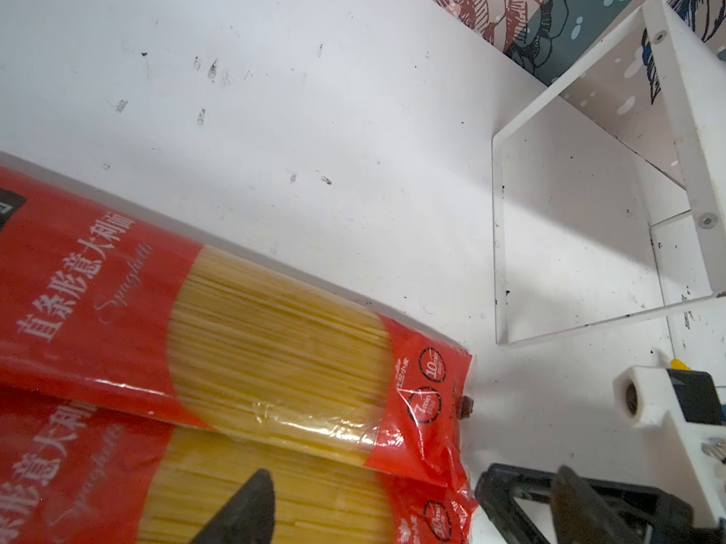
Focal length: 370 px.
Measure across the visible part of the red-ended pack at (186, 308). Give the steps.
Physical size ≈ 7.8 cm
Edge pixels: (161, 419), (201, 244)
Apparent size = √((201 − 161)² + (419 − 244)²) = 180 px
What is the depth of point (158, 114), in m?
0.217
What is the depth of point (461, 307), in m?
0.293
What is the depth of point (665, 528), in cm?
16.1
